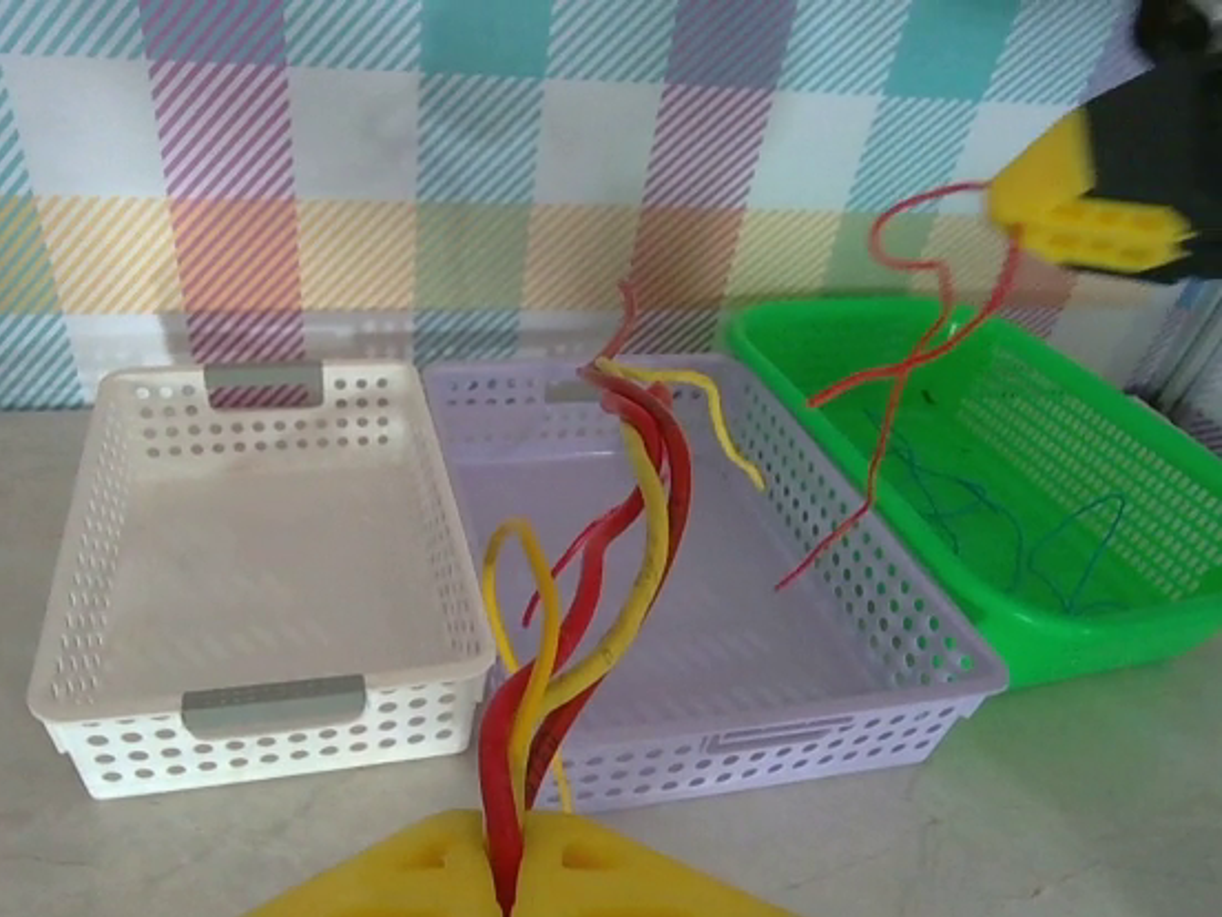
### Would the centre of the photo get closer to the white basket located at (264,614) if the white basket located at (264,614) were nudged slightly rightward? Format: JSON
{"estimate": "yes"}

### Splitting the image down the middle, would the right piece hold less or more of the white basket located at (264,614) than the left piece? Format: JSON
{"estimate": "less"}

